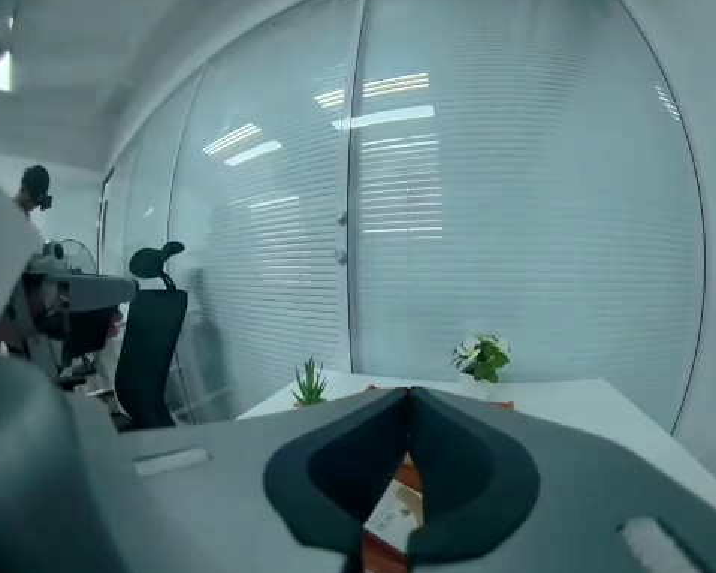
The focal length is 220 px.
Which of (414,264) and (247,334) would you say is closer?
(414,264)

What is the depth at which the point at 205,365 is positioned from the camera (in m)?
1.049

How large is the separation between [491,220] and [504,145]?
192 mm

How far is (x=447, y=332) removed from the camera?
521 millimetres

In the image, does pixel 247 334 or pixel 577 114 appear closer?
pixel 577 114

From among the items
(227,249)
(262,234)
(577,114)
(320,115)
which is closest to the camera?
(577,114)

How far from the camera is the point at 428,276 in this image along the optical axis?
0.529 metres

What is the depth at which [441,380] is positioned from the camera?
53.8cm

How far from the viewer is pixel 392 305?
0.582 m

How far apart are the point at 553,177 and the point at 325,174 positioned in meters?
0.608

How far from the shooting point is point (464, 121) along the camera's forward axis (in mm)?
439

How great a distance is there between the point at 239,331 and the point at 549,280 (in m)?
1.035

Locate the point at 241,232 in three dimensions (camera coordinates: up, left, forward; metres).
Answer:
(0.192, 0.435, 0.807)

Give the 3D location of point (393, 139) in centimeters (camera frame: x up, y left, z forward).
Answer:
(39.0, -8.1, 52.9)

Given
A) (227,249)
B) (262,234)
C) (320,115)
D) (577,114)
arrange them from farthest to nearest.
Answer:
(227,249) → (262,234) → (320,115) → (577,114)

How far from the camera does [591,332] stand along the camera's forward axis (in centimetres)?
35.5

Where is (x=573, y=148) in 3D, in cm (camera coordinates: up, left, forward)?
(33.0, -48.9, 32.4)

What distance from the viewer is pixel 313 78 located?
0.621 metres

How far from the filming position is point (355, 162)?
0.585 m

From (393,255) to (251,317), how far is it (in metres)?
0.586

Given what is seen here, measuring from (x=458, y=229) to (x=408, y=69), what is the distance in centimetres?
50.4

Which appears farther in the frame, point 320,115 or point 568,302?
point 320,115

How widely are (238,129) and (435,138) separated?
80.4 cm
